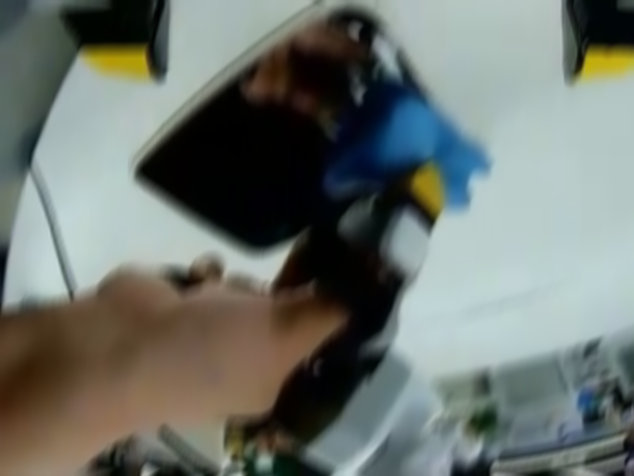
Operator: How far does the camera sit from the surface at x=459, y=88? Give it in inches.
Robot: 7.3 in
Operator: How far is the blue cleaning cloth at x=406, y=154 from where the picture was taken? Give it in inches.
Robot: 7.8 in
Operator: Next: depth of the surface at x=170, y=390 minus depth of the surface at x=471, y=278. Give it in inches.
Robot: -12.0 in
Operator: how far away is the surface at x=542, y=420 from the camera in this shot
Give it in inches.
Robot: 152.1 in
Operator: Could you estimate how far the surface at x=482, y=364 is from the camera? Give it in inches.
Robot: 35.9 in
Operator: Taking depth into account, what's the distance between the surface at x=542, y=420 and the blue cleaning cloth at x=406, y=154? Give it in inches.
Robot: 219.9 in
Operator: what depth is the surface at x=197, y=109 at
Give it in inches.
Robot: 8.3 in
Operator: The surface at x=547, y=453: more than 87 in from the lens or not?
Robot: yes
